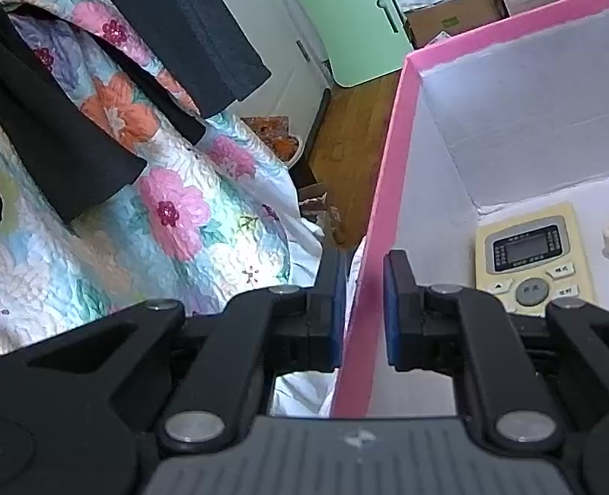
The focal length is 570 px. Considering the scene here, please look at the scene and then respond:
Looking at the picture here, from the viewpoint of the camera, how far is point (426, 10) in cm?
188.9

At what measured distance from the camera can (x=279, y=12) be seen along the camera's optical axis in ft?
7.01

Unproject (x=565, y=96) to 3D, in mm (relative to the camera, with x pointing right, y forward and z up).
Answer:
(128, 249, 71)

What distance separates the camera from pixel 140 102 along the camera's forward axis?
92.9 centimetres

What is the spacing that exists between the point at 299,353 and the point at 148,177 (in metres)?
0.90

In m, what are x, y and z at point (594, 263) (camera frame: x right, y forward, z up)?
(0.136, 0.245, -0.012)

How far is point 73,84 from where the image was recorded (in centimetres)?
83.9

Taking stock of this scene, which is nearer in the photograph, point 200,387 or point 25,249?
point 200,387

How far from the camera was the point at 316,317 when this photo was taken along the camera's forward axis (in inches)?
4.23

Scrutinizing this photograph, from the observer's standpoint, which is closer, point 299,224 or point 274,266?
point 274,266

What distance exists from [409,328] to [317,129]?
2140 mm

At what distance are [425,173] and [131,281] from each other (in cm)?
70.3

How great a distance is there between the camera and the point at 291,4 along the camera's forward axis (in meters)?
2.19

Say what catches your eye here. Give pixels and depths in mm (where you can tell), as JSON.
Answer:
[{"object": "pink box", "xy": [387, 157]}, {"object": "floral quilt", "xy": [175, 214], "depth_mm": 974}, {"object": "small cream remote", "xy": [535, 259], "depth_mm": 248}, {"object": "green folding table", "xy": [349, 13], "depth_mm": 2149}]

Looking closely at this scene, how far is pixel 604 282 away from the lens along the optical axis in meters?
0.24

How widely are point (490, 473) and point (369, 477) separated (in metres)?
0.01

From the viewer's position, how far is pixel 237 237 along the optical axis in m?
1.02

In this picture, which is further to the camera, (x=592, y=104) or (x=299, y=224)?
(x=299, y=224)
